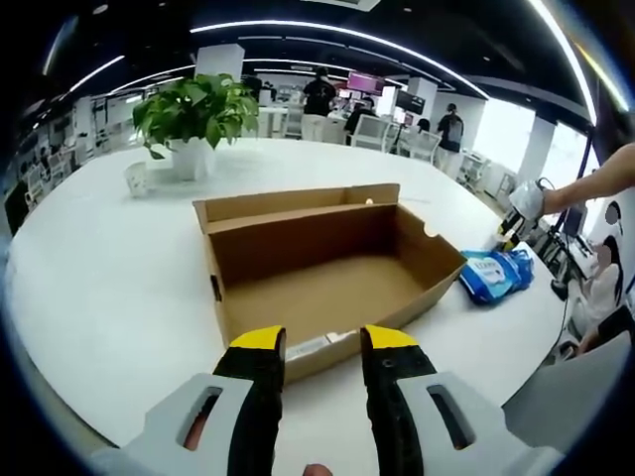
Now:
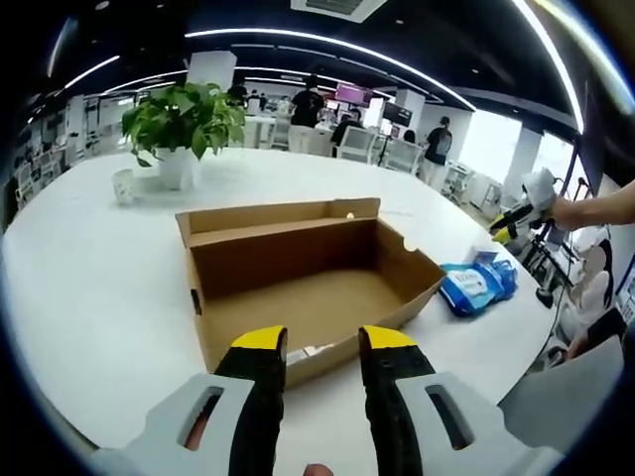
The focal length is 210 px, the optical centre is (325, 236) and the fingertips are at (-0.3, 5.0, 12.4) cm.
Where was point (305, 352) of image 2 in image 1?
[327, 338]
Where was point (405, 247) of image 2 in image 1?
[425, 232]
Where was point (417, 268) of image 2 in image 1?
[437, 254]
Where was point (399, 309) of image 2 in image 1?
[419, 297]
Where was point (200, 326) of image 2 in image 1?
[220, 313]
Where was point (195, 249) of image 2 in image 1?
[214, 236]
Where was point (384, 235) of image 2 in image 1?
[403, 220]
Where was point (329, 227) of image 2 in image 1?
[348, 213]
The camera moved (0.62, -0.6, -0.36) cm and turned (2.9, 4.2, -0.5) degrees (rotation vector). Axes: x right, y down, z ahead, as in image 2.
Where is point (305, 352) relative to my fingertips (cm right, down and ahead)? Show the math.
Match in image 1: (327, 338)
Lens distortion: too large to triangulate
Estimated depth ~ 19.1 cm
Right of the camera ~ -2.1 cm
Down from the camera ~ 11.9 cm
From the fingertips = (right, down, depth) - fingertips = (-2.1, 11.9, 19.1) - (-0.3, 5.0, 12.4) = (-1.8, 6.9, 6.7) cm
Between the fingers? no
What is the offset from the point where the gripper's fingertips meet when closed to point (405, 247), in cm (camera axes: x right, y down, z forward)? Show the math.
Match in image 1: (425, 232)
Lens distortion: small
With the camera's turn undone = (425, 232) rotated by (-2.9, -4.2, 0.5) degrees = (407, 243)
Disparity in y = 243 - 247 = -4 px, too small to triangulate
Estimated depth ~ 30.3 cm
Right of the camera ~ 12.1 cm
Down from the camera ~ 1.7 cm
From the fingertips = (right, down, depth) - fingertips = (12.1, 1.7, 30.3) - (-0.3, 5.0, 12.4) = (12.4, -3.3, 17.9) cm
Between the fingers? no
